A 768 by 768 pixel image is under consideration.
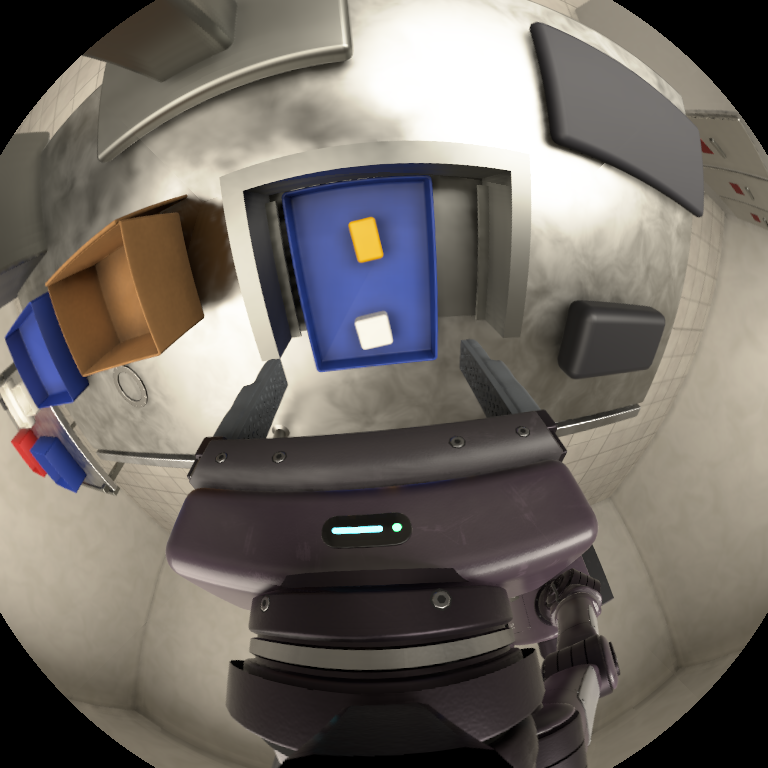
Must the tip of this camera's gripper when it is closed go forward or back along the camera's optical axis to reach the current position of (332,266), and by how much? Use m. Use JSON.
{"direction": "forward", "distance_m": 0.095}

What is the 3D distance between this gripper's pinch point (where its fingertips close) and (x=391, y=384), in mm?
195

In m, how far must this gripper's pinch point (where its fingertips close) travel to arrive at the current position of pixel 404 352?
0.162

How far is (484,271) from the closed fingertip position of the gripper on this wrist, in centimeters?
18.1

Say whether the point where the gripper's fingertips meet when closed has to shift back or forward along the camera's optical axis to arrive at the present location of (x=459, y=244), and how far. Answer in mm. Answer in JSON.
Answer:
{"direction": "forward", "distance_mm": 90}

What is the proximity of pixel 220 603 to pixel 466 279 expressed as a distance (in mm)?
4368

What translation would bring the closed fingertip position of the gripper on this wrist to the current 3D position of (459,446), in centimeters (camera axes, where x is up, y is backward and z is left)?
(-3.0, 9.4, -2.8)

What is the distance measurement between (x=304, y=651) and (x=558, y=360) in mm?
410

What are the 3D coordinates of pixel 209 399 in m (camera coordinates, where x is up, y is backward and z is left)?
(-0.024, -0.354, 0.268)

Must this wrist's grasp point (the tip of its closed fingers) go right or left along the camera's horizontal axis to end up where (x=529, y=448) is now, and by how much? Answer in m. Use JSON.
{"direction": "right", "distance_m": 0.048}

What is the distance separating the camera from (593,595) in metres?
0.276

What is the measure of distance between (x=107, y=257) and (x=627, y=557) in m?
5.120

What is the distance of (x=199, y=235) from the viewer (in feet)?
0.737

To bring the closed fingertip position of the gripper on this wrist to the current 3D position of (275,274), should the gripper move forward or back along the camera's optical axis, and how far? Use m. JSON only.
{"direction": "forward", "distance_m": 0.077}

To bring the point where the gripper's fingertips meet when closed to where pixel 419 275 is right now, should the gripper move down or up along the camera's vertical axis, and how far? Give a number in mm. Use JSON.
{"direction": "up", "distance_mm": 102}

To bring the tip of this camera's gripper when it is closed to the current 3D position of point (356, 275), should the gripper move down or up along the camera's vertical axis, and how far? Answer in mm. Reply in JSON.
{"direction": "up", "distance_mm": 100}

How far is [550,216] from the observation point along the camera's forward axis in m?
0.233

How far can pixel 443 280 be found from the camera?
0.905 feet

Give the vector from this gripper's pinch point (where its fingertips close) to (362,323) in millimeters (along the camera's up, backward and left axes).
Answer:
(50, -114, 15)

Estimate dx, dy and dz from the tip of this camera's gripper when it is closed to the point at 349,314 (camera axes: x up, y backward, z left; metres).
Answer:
(0.064, -0.127, 0.030)
